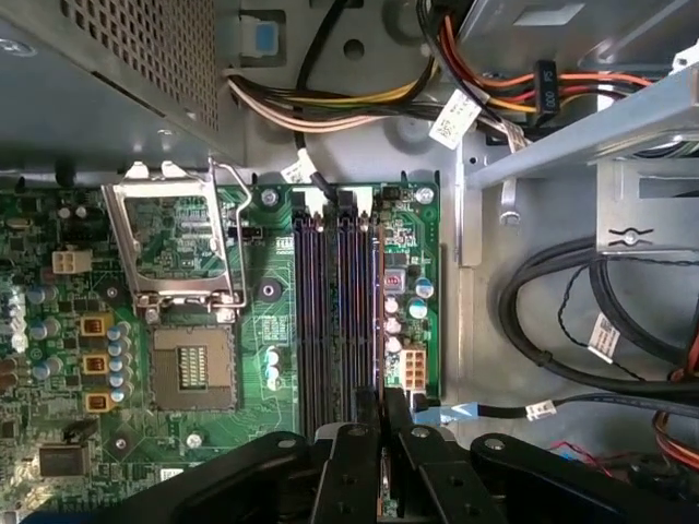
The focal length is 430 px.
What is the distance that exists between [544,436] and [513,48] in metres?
0.187

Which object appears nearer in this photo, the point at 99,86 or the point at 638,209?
the point at 99,86

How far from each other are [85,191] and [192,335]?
8.3cm

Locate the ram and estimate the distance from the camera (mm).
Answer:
(379, 329), 195 mm

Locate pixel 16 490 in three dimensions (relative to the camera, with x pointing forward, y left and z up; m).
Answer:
(0.210, 0.164, -0.110)

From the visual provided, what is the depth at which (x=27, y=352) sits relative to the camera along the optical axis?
0.673ft

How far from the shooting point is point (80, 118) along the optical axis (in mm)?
114

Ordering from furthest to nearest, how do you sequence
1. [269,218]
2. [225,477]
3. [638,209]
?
[269,218]
[638,209]
[225,477]

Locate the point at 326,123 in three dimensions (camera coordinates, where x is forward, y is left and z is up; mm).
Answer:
(199, 11, 66)

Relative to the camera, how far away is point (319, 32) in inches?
7.97

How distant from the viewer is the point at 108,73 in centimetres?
9.0

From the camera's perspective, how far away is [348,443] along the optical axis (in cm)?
10.7

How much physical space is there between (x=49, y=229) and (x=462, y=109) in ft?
0.633

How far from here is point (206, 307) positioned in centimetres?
20.0

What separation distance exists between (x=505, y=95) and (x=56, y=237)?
0.691ft

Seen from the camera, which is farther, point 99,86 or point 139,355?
point 139,355

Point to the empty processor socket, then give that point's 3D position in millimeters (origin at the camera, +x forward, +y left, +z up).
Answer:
[191,366], at (205, 76, -47)

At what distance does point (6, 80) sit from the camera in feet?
0.283

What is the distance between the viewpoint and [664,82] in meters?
0.072
